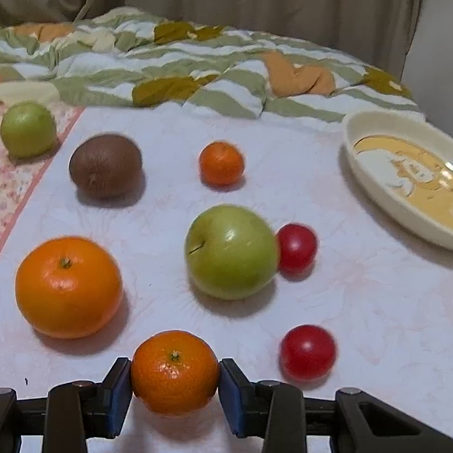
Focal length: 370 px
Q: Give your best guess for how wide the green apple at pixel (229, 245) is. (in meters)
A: 0.053 meters.
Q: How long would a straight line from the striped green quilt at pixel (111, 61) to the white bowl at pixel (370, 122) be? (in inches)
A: 27.5 inches.
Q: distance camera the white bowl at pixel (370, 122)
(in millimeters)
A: 329 millimeters.
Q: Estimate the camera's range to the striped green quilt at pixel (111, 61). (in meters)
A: 0.794 meters.
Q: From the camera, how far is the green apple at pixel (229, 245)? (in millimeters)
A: 195 millimeters.
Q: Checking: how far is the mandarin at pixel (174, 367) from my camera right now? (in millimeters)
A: 126 millimeters.
